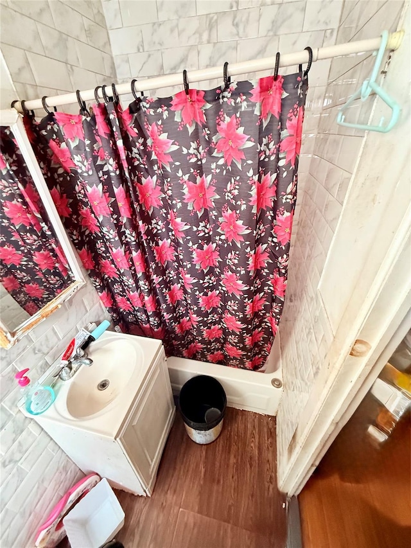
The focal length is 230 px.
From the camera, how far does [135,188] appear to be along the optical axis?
1.01m

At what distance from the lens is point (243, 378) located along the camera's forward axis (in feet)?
4.74

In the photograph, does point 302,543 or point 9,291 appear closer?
point 9,291

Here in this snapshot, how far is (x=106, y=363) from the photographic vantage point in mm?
1209

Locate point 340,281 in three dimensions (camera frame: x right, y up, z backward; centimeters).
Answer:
(42, -2, -74)

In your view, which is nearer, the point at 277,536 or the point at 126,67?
the point at 277,536

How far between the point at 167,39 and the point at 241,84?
944 mm

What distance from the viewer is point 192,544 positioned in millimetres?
1102

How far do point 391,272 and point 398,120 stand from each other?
1.04 feet

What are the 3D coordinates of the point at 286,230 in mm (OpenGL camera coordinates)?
(332, 177, -964)

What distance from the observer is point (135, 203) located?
1.03 metres

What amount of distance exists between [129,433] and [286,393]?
2.79ft

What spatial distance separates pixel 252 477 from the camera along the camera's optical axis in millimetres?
1285

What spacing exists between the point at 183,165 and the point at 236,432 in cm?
154

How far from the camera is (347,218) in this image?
0.72 m

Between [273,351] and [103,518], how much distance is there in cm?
129

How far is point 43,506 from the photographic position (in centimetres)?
105

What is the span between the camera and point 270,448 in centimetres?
139

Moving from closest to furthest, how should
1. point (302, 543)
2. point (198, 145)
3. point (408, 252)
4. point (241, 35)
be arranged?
point (408, 252) → point (198, 145) → point (302, 543) → point (241, 35)

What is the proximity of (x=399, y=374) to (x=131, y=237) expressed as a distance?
1129 millimetres

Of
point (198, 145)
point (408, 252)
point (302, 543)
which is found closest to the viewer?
point (408, 252)

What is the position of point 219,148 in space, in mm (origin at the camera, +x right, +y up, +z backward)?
(50, 454, -844)

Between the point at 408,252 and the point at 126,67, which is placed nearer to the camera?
the point at 408,252
